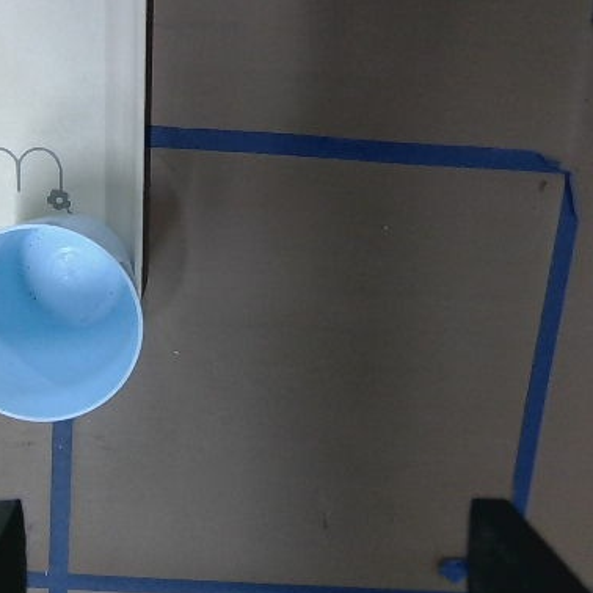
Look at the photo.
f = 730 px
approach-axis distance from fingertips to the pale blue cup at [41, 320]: 7.3 inches
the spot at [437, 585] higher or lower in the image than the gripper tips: lower
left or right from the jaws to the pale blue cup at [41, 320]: left
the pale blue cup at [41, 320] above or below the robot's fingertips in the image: above
